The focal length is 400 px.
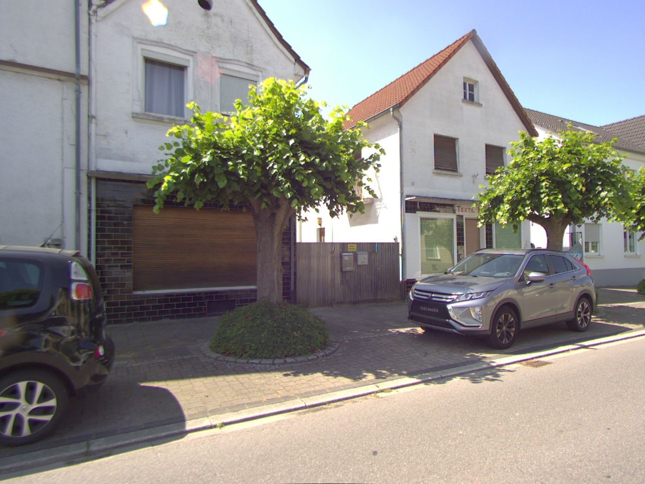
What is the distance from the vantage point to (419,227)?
12.9 meters

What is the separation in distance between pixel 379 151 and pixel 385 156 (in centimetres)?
645

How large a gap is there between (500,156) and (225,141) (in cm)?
1223

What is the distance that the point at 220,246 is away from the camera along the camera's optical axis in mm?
9836

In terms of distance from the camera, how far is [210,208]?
9.75m

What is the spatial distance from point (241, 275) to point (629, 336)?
844 centimetres

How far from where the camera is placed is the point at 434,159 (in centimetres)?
1353

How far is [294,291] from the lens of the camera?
1067 cm

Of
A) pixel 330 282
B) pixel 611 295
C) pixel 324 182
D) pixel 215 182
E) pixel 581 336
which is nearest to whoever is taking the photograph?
pixel 215 182

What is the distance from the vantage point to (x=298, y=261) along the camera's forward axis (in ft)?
35.6

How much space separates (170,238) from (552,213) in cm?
937

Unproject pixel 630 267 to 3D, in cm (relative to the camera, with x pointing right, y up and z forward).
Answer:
(1533, -120, 1948)

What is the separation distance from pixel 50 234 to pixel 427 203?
1023 cm

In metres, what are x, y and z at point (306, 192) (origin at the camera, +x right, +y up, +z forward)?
(-0.26, 0.76, 6.38)

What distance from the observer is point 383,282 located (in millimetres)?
12181

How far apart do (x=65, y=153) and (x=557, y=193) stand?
10817 millimetres

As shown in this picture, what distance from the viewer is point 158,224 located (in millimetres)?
9178

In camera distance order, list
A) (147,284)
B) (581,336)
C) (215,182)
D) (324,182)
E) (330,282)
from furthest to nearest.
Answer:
(330,282), (147,284), (581,336), (324,182), (215,182)

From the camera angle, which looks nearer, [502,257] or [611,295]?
[502,257]

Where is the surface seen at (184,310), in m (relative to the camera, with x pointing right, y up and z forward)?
(-3.20, -1.53, 9.28)

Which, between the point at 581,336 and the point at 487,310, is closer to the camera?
the point at 487,310

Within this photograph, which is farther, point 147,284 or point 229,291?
point 229,291

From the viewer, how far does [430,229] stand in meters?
13.1
